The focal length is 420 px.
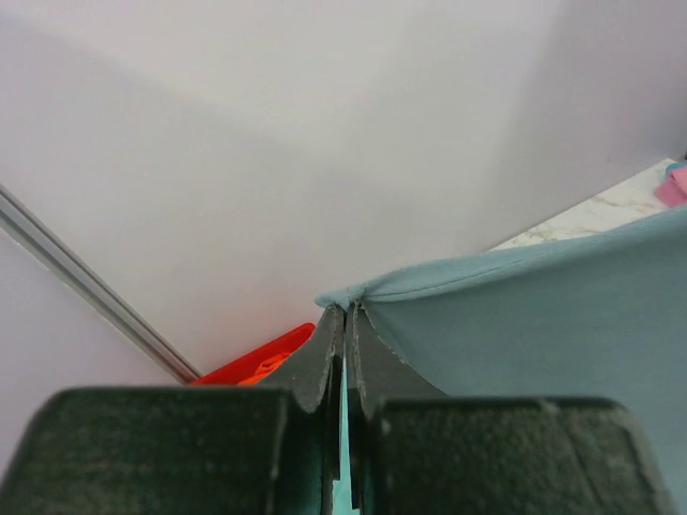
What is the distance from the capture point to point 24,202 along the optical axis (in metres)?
0.577

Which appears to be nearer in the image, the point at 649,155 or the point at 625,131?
the point at 625,131

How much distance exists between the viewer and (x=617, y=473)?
0.030 m

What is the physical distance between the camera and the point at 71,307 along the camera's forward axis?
61.7 cm

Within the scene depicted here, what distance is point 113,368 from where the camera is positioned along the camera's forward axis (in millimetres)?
650

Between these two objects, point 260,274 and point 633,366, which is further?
point 260,274

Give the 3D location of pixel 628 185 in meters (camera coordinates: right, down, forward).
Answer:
(0.613, -0.163, 0.915)

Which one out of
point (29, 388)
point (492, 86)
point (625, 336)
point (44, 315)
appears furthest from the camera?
point (492, 86)

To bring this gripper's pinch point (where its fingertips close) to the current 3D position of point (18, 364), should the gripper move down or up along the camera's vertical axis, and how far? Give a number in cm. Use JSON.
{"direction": "down", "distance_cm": 10.4}

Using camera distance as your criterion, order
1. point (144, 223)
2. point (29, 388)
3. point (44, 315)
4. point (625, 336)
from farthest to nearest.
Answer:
1. point (144, 223)
2. point (44, 315)
3. point (29, 388)
4. point (625, 336)

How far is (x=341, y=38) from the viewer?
58.6cm

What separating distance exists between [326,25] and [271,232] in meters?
0.331

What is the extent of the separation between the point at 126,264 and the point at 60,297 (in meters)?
0.103

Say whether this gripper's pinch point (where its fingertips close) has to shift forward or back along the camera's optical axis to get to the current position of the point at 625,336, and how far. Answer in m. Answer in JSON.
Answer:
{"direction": "forward", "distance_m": 0.064}

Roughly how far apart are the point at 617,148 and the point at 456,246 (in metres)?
0.392

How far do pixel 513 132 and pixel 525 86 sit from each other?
3.18 inches

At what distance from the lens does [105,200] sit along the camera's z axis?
607 mm

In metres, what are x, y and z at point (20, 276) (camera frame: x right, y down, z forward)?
(-0.435, 0.023, 0.550)

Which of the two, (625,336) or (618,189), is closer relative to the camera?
(625,336)

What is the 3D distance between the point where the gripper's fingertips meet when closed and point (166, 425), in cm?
11.8

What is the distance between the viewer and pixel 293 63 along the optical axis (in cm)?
58.4

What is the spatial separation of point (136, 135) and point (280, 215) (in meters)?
0.244

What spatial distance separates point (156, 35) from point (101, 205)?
251 millimetres

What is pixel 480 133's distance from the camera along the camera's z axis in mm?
743

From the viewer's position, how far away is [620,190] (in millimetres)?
912

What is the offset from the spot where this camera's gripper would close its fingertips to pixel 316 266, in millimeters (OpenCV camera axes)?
(-62, -5, 650)

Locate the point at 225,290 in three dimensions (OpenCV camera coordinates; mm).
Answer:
(-225, 57, 766)
